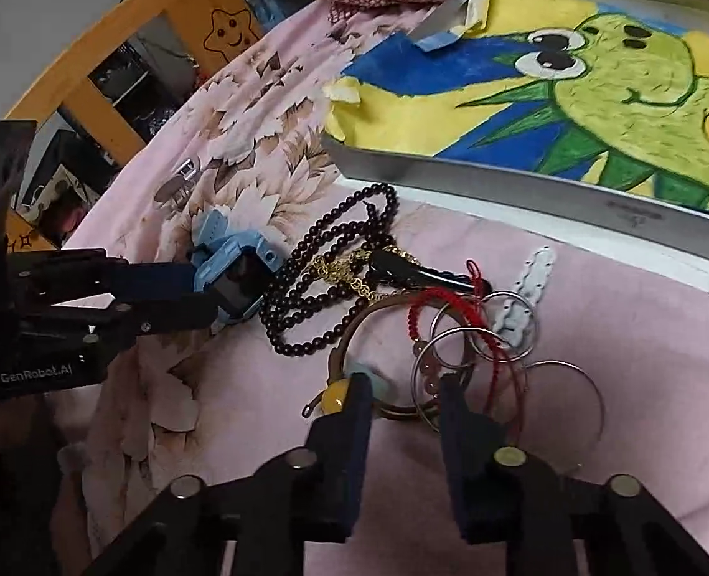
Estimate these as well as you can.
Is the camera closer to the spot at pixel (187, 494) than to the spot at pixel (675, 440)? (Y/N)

Y.

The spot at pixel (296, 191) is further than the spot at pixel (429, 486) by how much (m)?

0.136

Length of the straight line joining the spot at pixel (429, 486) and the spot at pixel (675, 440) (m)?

0.094

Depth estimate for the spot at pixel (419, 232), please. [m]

0.194

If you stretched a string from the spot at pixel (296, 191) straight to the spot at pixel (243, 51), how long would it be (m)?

0.405

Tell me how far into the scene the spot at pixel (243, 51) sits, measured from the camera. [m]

0.499

